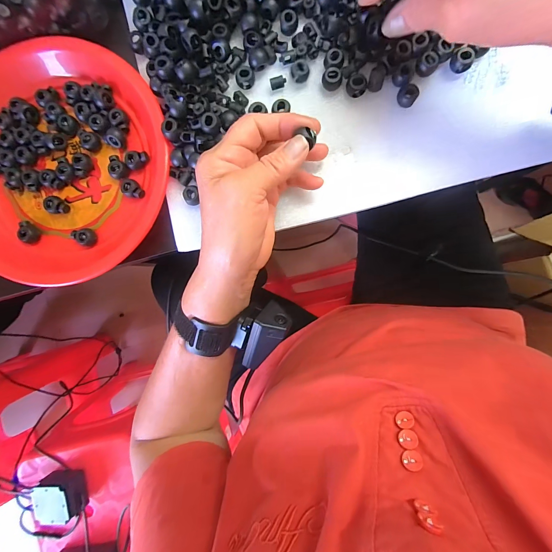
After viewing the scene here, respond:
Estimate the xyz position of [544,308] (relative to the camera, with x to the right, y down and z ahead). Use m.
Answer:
(0.405, 0.049, 0.426)

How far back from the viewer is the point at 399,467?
0.623ft

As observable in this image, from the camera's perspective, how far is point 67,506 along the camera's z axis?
549 mm

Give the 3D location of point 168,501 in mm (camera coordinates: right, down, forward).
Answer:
(-88, 186, 233)

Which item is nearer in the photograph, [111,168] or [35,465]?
[111,168]

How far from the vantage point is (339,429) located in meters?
0.215

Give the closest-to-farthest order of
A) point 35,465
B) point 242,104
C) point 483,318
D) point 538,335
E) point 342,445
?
point 342,445, point 242,104, point 483,318, point 538,335, point 35,465

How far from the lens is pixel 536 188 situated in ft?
2.934

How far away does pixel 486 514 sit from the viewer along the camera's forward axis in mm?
156

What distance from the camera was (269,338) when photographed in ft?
0.824

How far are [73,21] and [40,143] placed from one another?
122 mm

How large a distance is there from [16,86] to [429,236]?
48.5 cm

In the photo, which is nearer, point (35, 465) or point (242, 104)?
point (242, 104)

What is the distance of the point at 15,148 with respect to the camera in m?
0.282

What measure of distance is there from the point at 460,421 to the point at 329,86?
0.282m

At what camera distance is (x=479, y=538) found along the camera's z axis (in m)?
0.150

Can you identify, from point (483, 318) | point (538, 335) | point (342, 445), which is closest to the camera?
point (342, 445)

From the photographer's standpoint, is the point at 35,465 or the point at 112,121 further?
the point at 35,465

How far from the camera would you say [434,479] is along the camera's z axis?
17.8 centimetres

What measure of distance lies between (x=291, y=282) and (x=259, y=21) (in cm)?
65.7

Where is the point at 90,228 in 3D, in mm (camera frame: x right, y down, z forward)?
(-187, -48, 285)

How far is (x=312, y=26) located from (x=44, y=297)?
1.320 meters

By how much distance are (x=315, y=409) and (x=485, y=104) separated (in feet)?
0.980
